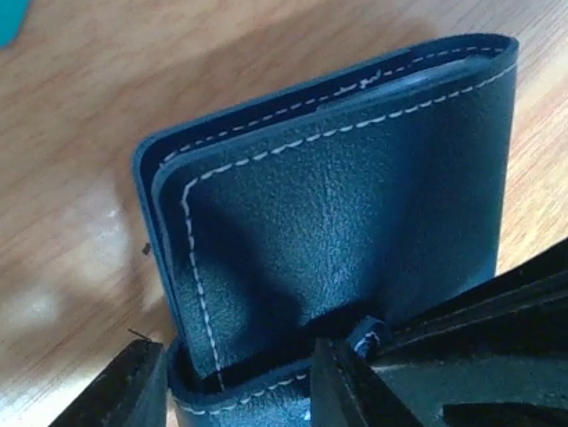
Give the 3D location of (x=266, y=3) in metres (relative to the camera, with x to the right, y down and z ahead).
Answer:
(-0.003, -0.034, 0.087)

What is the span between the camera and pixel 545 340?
3.02 inches

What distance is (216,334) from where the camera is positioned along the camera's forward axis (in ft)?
0.304

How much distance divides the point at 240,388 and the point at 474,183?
5.9 cm

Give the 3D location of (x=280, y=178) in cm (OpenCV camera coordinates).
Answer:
(-0.1, -0.6, 8.5)

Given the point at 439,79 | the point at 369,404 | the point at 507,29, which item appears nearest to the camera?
the point at 369,404

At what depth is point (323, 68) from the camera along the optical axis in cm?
9.9

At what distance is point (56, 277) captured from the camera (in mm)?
86

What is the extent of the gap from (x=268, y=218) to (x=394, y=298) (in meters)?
0.037

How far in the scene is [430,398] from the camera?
9.9 cm

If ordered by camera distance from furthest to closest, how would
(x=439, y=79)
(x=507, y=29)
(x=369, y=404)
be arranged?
(x=507, y=29), (x=439, y=79), (x=369, y=404)

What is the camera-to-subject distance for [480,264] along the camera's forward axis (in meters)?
0.122

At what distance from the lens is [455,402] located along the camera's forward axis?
0.094 meters

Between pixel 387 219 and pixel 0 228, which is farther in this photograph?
pixel 387 219

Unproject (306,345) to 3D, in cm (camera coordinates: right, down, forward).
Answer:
(0.4, 2.4, 10.3)

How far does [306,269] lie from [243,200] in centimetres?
2.0

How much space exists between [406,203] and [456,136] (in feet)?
0.049

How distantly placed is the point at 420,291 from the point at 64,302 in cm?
6.9

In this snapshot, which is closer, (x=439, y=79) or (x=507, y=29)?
(x=439, y=79)

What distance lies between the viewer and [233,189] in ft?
0.267

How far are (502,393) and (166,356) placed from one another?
55 millimetres

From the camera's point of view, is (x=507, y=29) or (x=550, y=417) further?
(x=507, y=29)

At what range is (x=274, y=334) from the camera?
0.099 meters
